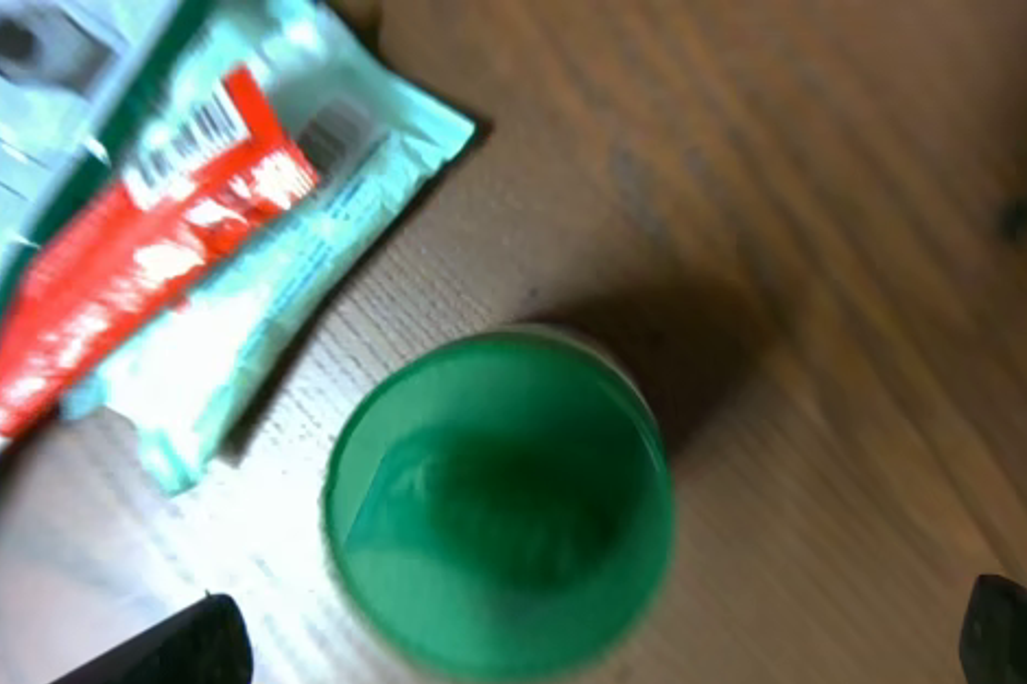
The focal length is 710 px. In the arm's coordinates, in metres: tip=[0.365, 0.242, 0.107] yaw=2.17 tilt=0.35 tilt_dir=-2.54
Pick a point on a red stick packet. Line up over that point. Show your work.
Red stick packet: at (215, 182)
Where the gripper would land: (590, 571)
Gap right in the image ≈ -0.089 m
Gap up in the image ≈ 0.078 m
Image right, in the arm's axes = (cos(yaw), sin(yaw)) = (cos(2.17), sin(2.17)) = (-0.564, 0.826)
Image up, in the arm's axes = (-sin(yaw), cos(yaw)) = (-0.826, -0.564)
Move = gap right * image right + gap up * image up = -0.089 * (-0.564, 0.826) + 0.078 * (-0.826, -0.564) = (-0.014, -0.118) m
New position = tip + move = (0.365, 0.242) + (-0.014, -0.118) = (0.351, 0.124) m
Distance to move = sqrt((-0.014)^2 + (-0.118)^2) = 0.119 m
Lined up to begin with (within 0.02 m)? 0.119 >= 0.02, so no
